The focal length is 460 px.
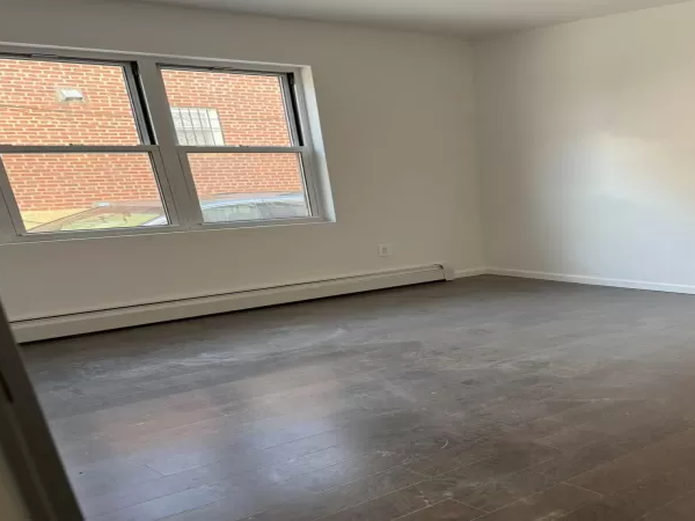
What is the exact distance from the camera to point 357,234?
15.3 ft

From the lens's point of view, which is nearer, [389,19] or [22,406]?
[22,406]

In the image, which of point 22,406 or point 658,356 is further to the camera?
point 658,356

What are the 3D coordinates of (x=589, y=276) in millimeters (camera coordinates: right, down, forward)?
(2395, 155, 4498)

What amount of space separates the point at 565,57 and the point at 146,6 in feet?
12.1

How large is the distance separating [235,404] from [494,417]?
1.23 meters

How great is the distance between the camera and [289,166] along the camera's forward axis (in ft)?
15.0

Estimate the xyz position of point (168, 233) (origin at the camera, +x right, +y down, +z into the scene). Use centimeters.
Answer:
(-149, -23, 395)

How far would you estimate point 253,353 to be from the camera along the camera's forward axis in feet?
10.1

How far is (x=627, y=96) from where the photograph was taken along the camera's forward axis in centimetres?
398

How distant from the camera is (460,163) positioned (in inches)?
201

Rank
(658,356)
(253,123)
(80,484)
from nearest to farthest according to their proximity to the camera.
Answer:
(80,484) → (658,356) → (253,123)

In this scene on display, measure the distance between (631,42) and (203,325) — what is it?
4336 millimetres

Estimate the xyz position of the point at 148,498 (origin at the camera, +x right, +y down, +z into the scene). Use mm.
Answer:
(-674, 811, 1612)

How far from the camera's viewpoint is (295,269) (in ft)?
14.5

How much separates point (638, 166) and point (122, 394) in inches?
171

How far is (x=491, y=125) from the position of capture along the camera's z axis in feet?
16.5

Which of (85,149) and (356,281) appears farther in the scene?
(356,281)

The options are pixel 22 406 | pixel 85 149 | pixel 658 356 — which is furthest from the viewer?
pixel 85 149

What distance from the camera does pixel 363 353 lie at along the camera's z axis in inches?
115

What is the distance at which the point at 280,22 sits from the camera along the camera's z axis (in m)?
4.13

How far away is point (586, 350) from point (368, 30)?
3.49 metres

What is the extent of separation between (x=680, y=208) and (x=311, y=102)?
339 centimetres
